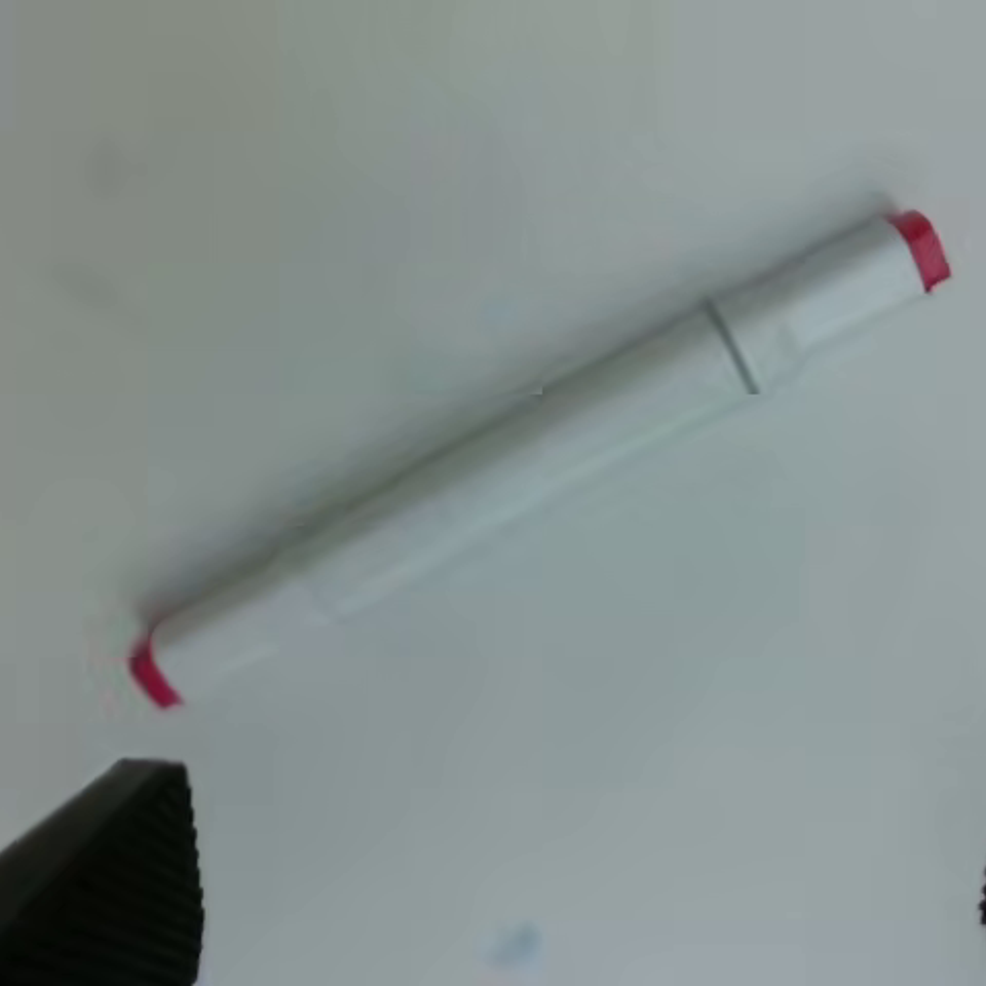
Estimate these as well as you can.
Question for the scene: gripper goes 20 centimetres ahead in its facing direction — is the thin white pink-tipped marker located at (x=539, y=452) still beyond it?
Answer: no
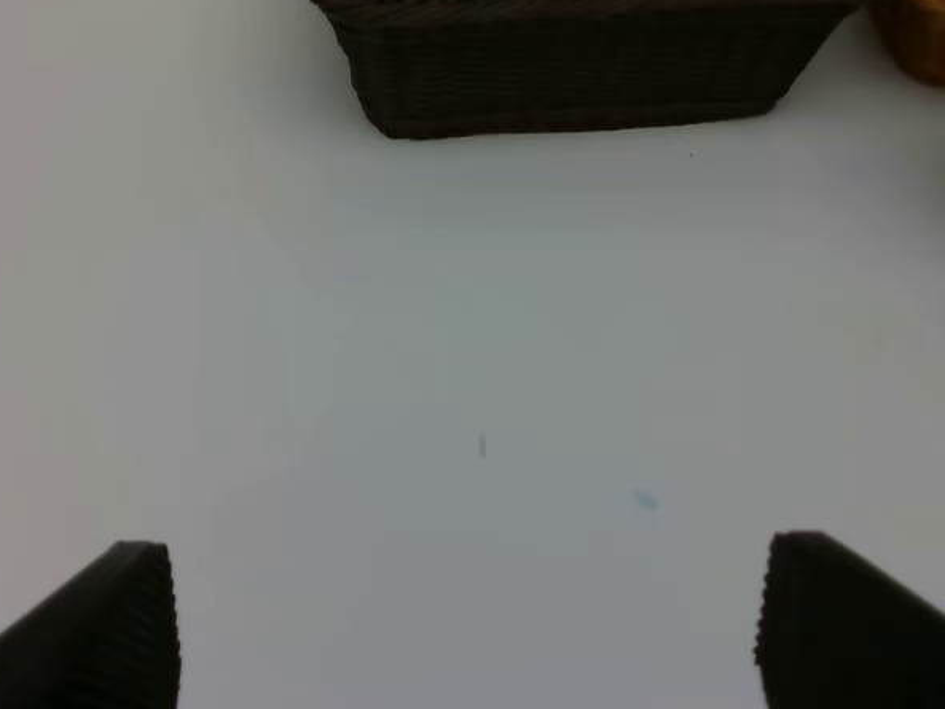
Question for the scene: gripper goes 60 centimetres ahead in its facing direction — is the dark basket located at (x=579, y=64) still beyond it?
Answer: no
